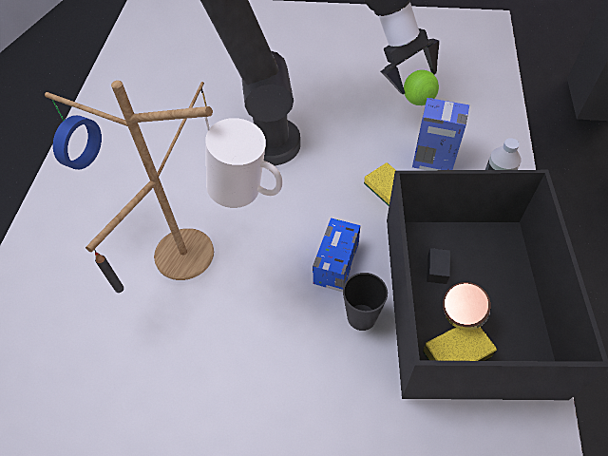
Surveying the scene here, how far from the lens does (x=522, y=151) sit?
1.32 m

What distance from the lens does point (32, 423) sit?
0.98 metres

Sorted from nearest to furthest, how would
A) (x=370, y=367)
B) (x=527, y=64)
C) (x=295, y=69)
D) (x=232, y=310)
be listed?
(x=370, y=367), (x=232, y=310), (x=295, y=69), (x=527, y=64)

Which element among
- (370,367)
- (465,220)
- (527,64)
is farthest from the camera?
(527,64)

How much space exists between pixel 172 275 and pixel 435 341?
1.792 feet

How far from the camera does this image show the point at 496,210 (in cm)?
116.0

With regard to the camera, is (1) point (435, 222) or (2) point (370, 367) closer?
(2) point (370, 367)

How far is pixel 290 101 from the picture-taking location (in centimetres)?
116.3

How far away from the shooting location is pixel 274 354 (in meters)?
1.04

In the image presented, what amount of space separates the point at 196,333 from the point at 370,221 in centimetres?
45.0

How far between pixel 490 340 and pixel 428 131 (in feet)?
1.53

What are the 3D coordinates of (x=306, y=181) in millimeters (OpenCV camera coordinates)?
(6, -109, 1280)

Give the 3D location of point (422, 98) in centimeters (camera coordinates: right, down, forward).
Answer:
(26.9, -29.5, 122.7)

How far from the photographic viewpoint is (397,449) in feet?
3.06

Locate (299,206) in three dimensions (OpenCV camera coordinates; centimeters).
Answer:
(-1.0, -4.9, 123.9)

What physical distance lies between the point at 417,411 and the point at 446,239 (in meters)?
0.38

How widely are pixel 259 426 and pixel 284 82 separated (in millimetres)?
689

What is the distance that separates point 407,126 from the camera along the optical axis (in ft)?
4.51

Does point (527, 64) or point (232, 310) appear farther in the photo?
point (527, 64)

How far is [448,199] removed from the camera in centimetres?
113.0

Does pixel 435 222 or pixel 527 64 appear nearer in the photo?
pixel 435 222

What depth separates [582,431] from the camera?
65.78 inches

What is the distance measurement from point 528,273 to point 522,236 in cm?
9.3
